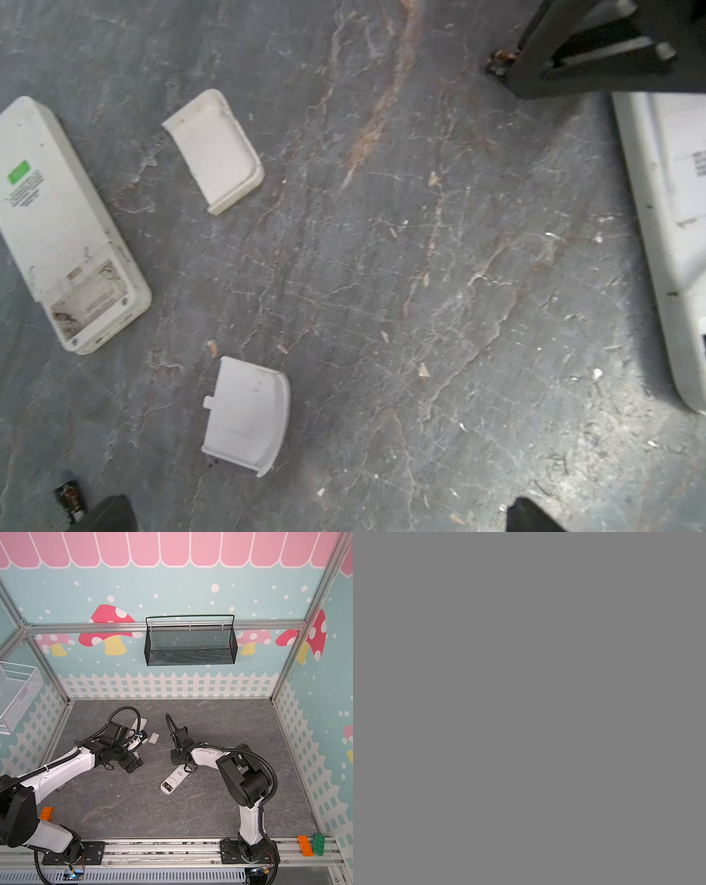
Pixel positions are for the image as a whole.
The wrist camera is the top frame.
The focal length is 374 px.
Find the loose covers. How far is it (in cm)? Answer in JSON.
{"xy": [247, 412], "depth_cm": 19.5}
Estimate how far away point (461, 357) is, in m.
0.180
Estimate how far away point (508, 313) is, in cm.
17.8
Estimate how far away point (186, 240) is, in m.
0.211
